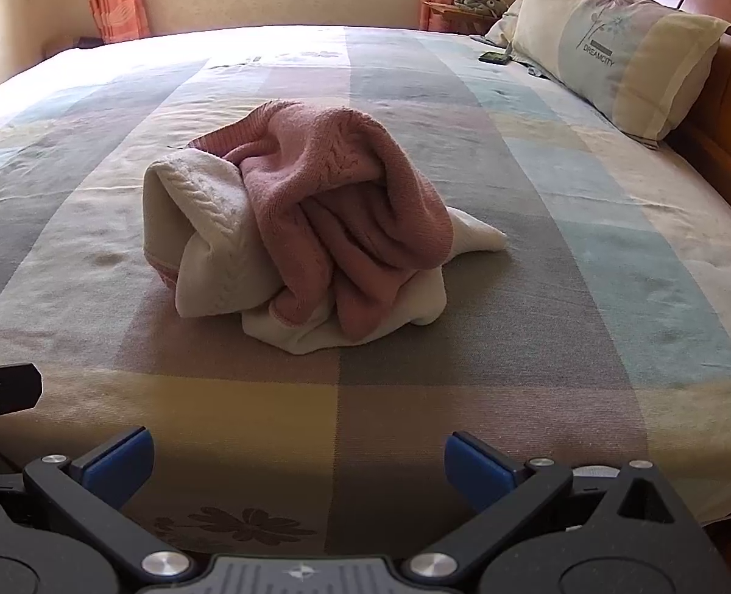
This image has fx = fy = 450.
Say the depth of the spot at pixel x=146, y=353. Answer in meters. Roughly is fine.
=> ~0.32 m
how far the spot at pixel x=219, y=39 from the spot at pixel x=146, y=353
Answer in meters. Roughly is fine.
=> ~1.31 m
Estimate how far from the lens the spot at pixel x=285, y=192 is. Answer in meters. Roughly is fine.
=> ~0.26 m
